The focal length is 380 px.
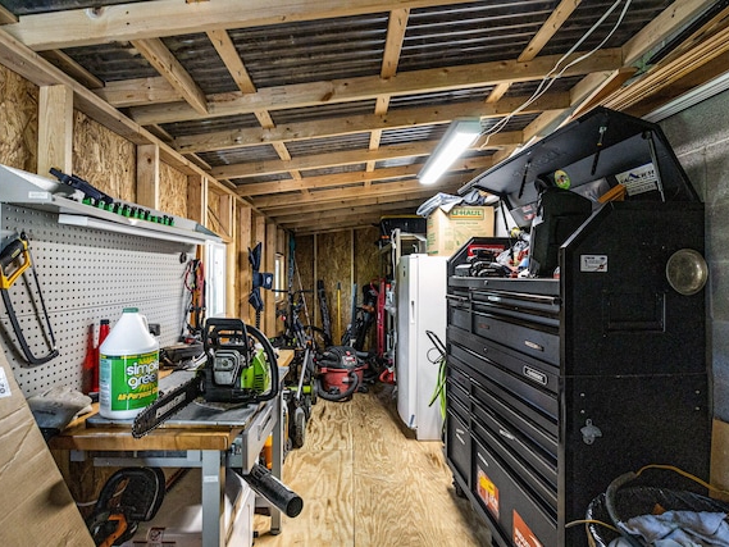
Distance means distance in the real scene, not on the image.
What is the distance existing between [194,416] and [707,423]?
70.3 inches

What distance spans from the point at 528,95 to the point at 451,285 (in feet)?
4.44

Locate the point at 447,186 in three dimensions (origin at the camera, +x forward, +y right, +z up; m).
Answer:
(5.04, 1.09, 1.14)

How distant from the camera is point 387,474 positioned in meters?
2.79

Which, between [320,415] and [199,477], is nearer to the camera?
[199,477]

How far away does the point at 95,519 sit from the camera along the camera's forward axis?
1189mm

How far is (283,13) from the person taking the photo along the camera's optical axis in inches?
52.1

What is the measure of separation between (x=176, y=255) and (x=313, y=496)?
1800 mm

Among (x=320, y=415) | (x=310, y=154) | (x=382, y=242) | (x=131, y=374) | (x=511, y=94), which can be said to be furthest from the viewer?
(x=382, y=242)

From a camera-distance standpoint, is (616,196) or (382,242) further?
(382,242)

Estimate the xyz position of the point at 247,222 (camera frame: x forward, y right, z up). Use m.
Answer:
(4.32, -1.33, 0.58)

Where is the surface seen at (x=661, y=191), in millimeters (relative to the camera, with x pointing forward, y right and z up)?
(1461, 1112, 307)

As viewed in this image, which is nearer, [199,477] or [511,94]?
[199,477]

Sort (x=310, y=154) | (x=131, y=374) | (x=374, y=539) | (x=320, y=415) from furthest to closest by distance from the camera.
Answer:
1. (x=320, y=415)
2. (x=310, y=154)
3. (x=374, y=539)
4. (x=131, y=374)

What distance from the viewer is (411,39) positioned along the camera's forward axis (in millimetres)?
1794

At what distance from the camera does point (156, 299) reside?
2.18 m

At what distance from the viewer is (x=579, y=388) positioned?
1301 mm

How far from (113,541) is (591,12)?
2.80 metres

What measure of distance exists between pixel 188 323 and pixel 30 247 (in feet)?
4.41

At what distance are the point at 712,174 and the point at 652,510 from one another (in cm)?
116

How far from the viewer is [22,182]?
3.93 feet

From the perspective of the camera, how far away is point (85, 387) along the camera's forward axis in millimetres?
1575

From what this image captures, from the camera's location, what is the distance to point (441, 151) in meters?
2.70
